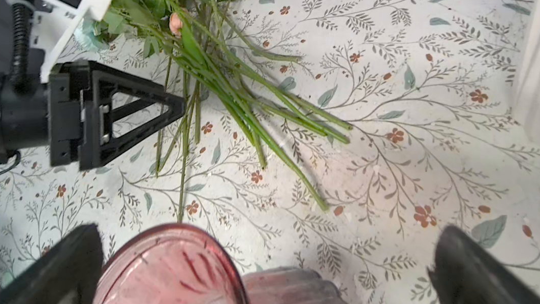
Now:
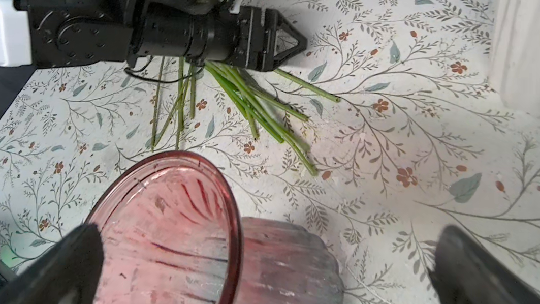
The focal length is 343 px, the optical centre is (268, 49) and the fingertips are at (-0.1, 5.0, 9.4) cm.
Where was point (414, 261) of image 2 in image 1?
out of view
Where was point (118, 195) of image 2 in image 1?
[118, 269]
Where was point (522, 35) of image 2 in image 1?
out of view
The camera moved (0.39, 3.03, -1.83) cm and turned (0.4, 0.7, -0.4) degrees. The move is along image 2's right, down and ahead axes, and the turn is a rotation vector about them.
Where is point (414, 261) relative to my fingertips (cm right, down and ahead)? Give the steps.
Same point in image 1: out of view, so can't triangulate
Depth: about 29.5 cm
Right of the camera: about 12.7 cm
Down from the camera: about 17.1 cm
Offset = (right, down, depth) - fingertips = (12.7, 17.1, 29.5) - (-0.1, 5.0, 9.4) = (12.8, 12.1, 20.1) cm
Between the fingers? no
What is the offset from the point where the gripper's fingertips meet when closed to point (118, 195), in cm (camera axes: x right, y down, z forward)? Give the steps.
Same point in image 1: (118, 269)
Lens distortion: small
With the camera's turn undone = (118, 269) rotated by (-0.4, -0.7, 0.4) degrees = (111, 273)
Disparity in y = 273 - 195 = 78 px
Pixels from centre = 273 - 49 = 224 px
Depth = (focal length * move down - pixels from centre * move ahead) / disparity = (343 * 3.03 - 224 * (-1.83)) / 78 = (1039.29 - (-409.92)) / 78 = 1449.21 / 78 = 18.6 cm
Right of the camera: about -8.1 cm
Down from the camera: about 7.4 cm
Offset = (right, down, depth) - fingertips = (-8.1, 7.4, 18.6) - (-0.1, 5.0, 9.4) = (-8.0, 2.4, 9.2) cm
Between the fingers? no
